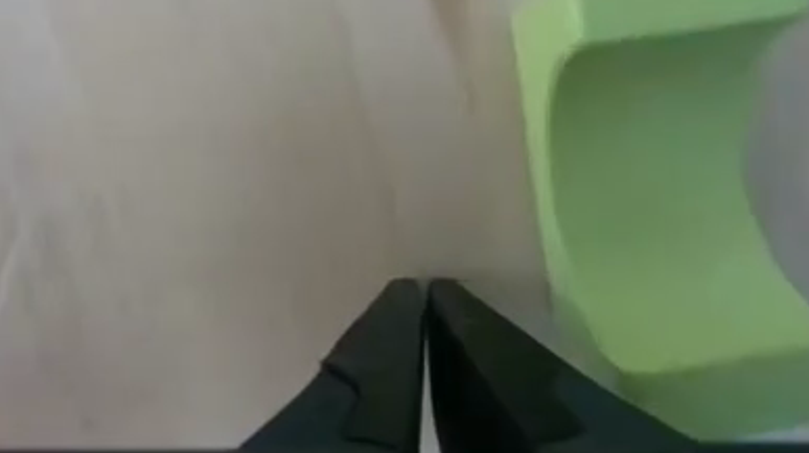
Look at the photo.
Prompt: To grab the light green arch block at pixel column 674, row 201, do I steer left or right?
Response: right

